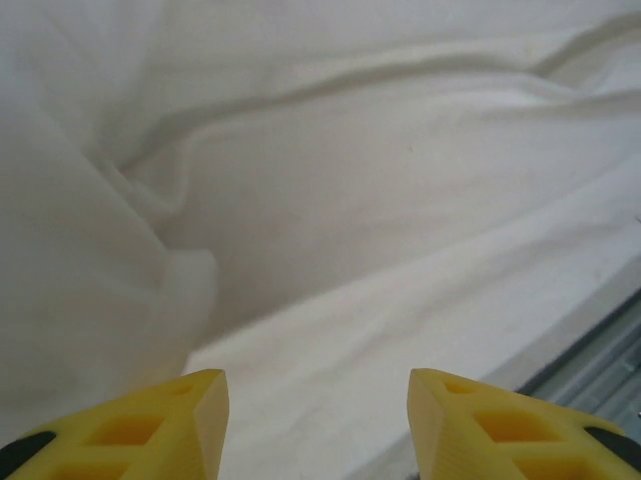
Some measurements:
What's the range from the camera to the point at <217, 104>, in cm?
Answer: 9.3 cm.
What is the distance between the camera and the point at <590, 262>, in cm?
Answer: 20.0 cm.
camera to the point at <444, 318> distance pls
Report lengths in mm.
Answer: 153 mm.
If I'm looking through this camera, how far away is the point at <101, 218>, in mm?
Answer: 86 mm.
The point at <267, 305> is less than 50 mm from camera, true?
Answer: Nope.
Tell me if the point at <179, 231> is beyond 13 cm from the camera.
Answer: Nope.
